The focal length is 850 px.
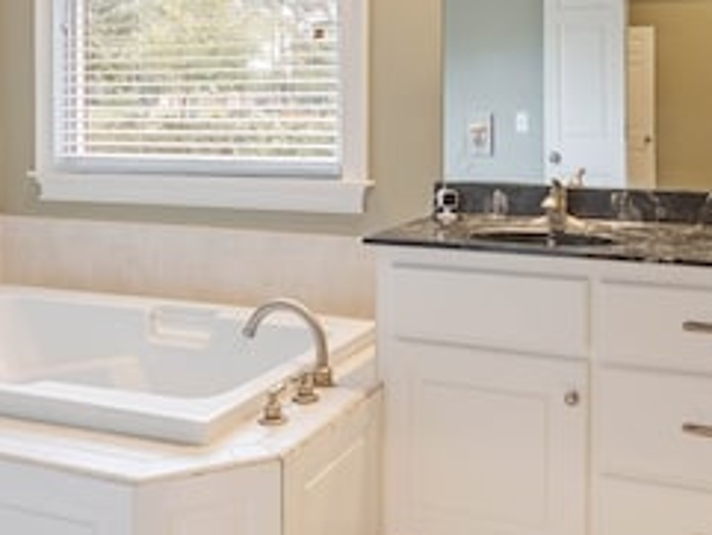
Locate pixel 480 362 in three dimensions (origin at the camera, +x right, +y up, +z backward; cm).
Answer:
(31, -22, -210)

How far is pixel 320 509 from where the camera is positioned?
1.98 metres

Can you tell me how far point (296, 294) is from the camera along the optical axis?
2.85m

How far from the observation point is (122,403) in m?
1.94

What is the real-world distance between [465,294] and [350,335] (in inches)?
20.4

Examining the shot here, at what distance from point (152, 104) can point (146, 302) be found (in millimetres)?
700

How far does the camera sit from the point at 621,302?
1933 mm

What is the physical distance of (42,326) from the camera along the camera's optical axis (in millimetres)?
2998

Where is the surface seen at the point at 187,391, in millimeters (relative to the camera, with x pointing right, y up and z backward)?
(-500, -357, -2735)

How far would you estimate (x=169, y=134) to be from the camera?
9.96 ft

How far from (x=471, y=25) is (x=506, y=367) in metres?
1.06

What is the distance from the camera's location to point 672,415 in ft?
6.30

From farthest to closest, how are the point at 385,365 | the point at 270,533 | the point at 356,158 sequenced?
1. the point at 356,158
2. the point at 385,365
3. the point at 270,533

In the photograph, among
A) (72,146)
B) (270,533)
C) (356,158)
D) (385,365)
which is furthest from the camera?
(72,146)

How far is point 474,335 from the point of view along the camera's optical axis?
209cm

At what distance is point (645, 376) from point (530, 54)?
105cm

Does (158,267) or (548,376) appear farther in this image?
(158,267)

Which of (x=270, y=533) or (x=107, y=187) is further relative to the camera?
(x=107, y=187)

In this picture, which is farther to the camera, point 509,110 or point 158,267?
point 158,267

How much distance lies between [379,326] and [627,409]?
63 centimetres

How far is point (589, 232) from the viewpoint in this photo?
7.61 feet

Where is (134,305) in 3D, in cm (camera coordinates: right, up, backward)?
(-71, -11, -290)

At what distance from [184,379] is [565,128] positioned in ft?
4.56
